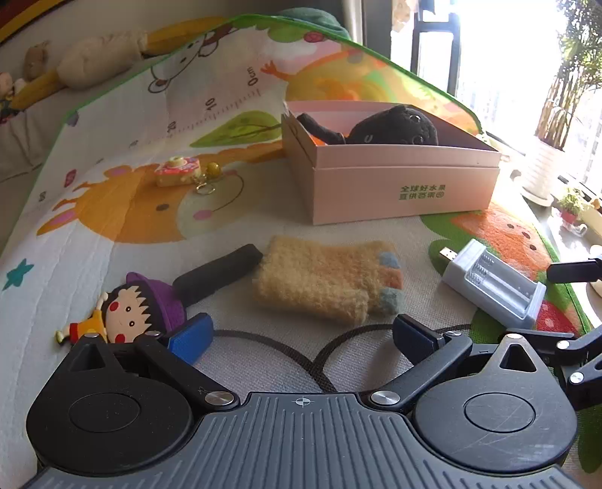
Operator: In standard image coordinates, is the x value of the small cake keychain near (181, 171) less than half the image width?
Robot: Yes.
Operator: Explaining to a person looking back at the camera: is the fuzzy yellow glove near (327, 286) on their right or left relative to the black bar near (218, 273)?
Robot: Left.
Operator: Does nudging the small cake keychain near (181, 171) on its right side, as the camera sees it, move it closer or farther, relative to the fuzzy yellow glove near (327, 286)?
Robot: Farther.
Operator: Starting a slow upward pan at the bottom of the picture, which would a viewer see before the other: the black bar near (218, 273) or the small cake keychain near (181, 171)?
Robot: The black bar.
